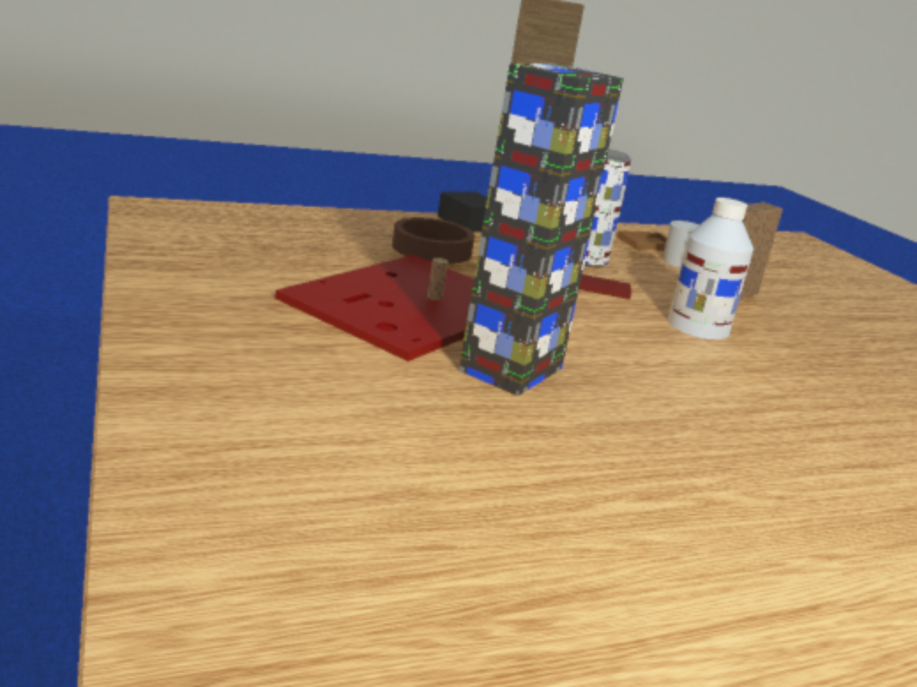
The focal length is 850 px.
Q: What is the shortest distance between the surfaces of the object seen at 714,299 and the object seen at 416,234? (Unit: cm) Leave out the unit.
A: 23.0
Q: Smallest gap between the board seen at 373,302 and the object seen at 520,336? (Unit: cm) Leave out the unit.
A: 3.3
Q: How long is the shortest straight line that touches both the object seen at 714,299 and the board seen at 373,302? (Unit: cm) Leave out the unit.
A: 14.4
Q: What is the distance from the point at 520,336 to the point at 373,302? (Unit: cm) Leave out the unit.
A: 17.9
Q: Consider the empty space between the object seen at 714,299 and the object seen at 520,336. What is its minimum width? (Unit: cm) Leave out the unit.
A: 18.9
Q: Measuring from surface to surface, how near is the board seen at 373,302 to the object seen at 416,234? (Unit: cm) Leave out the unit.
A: 1.2
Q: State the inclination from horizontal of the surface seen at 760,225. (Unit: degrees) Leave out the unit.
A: 90
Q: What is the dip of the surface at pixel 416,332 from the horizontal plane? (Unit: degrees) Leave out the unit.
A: 0
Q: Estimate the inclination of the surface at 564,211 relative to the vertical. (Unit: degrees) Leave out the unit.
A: 0
